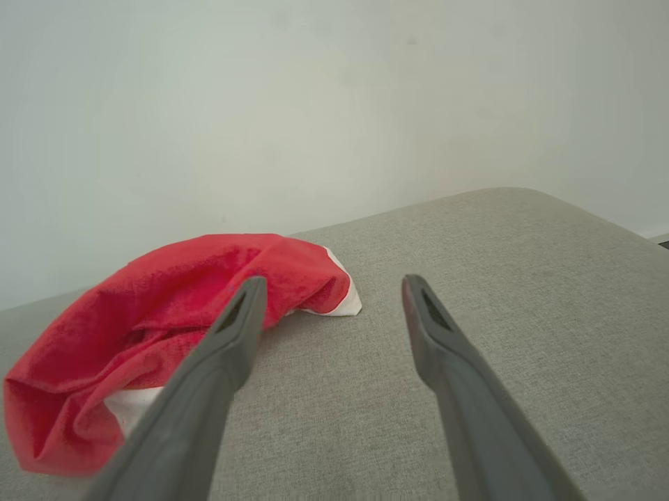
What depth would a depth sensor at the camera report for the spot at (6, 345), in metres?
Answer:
About 0.354 m
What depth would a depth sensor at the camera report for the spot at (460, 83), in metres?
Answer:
About 0.575 m
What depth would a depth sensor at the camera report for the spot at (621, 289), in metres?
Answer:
About 0.250 m
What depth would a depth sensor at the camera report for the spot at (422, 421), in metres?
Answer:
About 0.190 m
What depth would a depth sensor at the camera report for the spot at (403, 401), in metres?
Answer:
About 0.203 m
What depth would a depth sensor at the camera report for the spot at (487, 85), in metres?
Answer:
About 0.579 m
